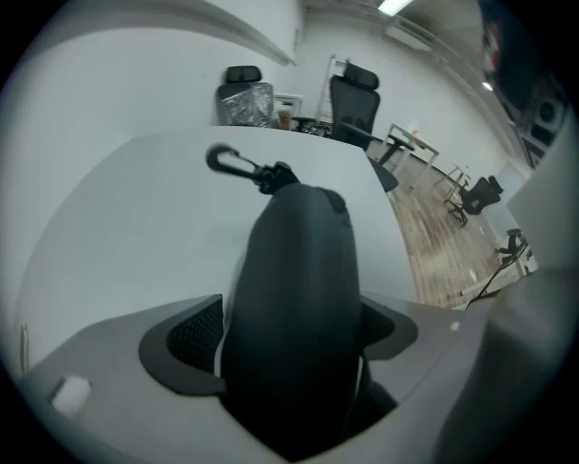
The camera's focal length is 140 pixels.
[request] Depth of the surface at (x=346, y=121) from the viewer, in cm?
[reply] 75 cm.
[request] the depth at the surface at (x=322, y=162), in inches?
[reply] Close to 9 in.
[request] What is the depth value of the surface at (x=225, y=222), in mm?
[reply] 147 mm from the camera.
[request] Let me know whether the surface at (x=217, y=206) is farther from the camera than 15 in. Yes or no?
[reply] no
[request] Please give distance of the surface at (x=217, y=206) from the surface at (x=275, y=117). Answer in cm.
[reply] They're about 131 cm apart.
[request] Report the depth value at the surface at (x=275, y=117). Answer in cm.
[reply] Roughly 102 cm from the viewpoint.
